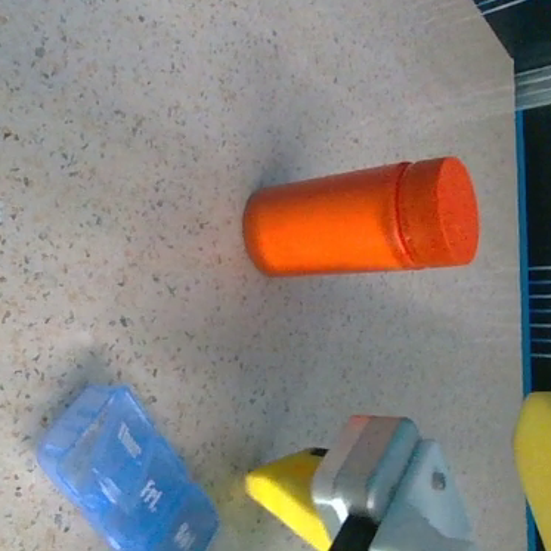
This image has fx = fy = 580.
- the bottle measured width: 4.9 centimetres.
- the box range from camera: 21.5 centimetres.
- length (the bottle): 11.7 centimetres.
